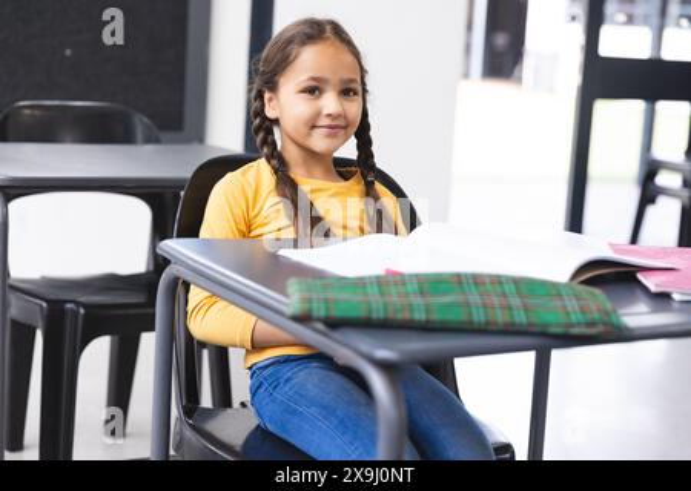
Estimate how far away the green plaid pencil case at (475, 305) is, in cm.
174.4
